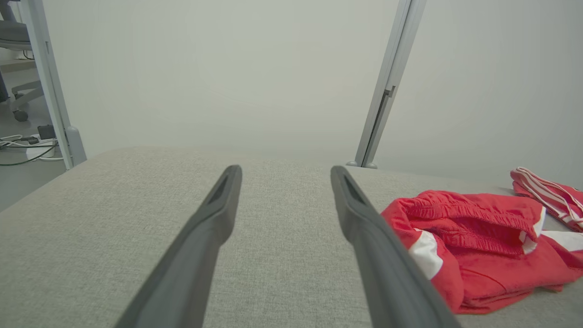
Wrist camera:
Q: Let me check the distance from the point at (x=335, y=229) to the point at (x=140, y=191). (Unit: cm) Digits only.
A: 27.9
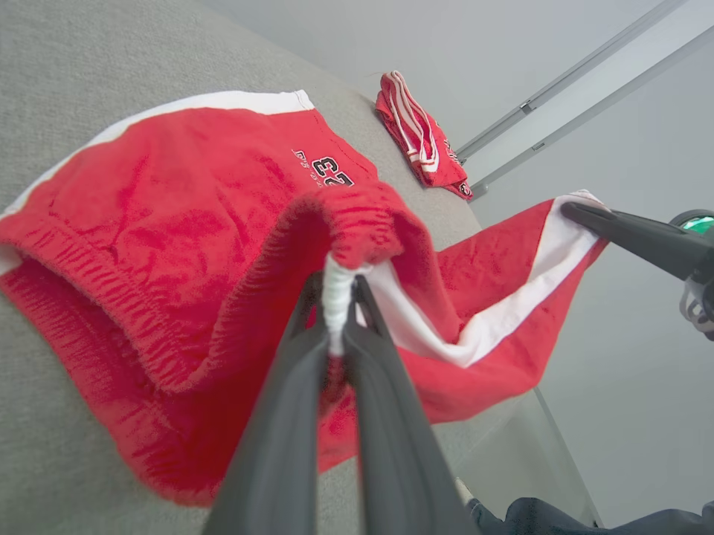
Q: Let me check the distance from the point at (x=155, y=169) to the point at (x=492, y=287). (Unit: cm) Digits only.
A: 19.4
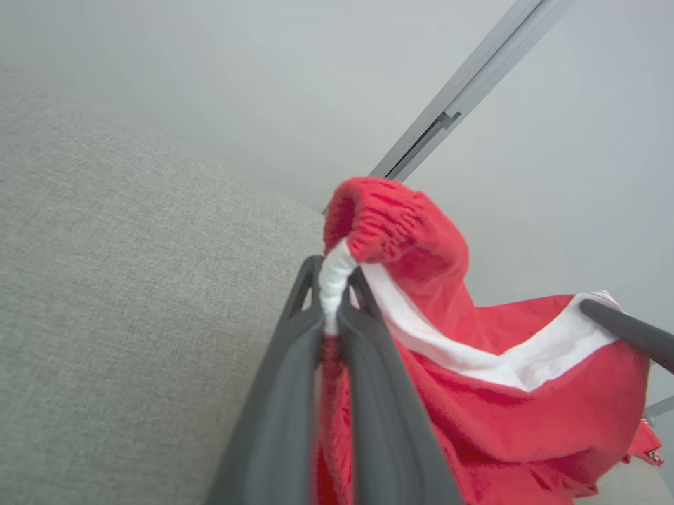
Q: Let me check the distance from the point at (x=257, y=165) to the point at (x=137, y=430). (Unit: cm) Digits only.
A: 53.1
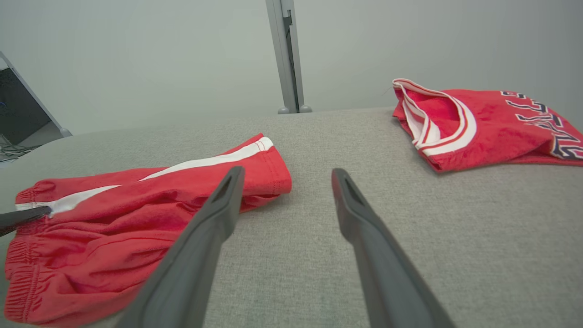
Q: Let me check the distance from the point at (x=103, y=164) to the point at (x=124, y=183). (Unit: cm) Digits only.
A: 18.2
